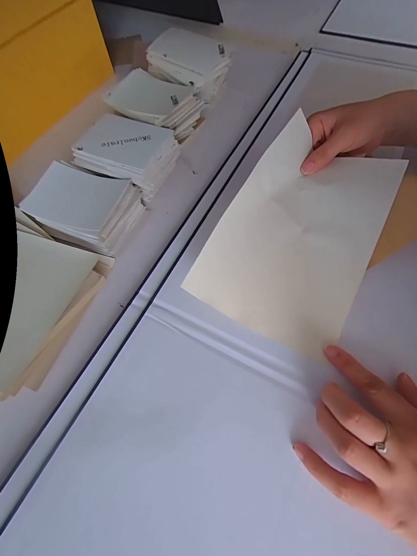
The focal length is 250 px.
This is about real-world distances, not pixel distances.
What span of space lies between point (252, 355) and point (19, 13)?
0.641m

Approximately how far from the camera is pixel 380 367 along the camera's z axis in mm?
221

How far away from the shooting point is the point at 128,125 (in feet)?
1.135

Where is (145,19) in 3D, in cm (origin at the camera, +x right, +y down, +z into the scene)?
(-14.8, -60.7, 59.7)

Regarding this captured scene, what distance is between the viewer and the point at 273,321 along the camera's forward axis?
0.807 feet

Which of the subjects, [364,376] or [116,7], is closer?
[364,376]

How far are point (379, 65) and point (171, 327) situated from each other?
57.2 cm

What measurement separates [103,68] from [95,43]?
0.151 feet

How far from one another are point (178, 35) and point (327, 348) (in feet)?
1.655

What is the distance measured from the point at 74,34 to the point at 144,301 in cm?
46.2

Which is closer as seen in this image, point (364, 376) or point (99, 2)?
point (364, 376)

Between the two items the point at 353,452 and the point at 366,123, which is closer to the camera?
the point at 353,452

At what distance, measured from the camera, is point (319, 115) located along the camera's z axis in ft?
0.962

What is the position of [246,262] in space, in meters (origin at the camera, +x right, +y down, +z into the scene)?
(0.038, -0.016, 0.254)

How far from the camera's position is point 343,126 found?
273mm

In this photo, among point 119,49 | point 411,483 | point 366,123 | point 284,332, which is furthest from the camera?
point 119,49

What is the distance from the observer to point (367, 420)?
0.570ft

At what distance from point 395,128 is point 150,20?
0.636 meters

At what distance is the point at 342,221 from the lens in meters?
0.271

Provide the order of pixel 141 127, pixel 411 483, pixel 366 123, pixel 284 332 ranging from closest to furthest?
pixel 411 483, pixel 284 332, pixel 366 123, pixel 141 127

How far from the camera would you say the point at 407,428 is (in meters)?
0.177

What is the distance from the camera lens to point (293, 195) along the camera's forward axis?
0.955ft

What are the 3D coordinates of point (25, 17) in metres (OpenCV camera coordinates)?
(-0.303, -0.430, 0.420)
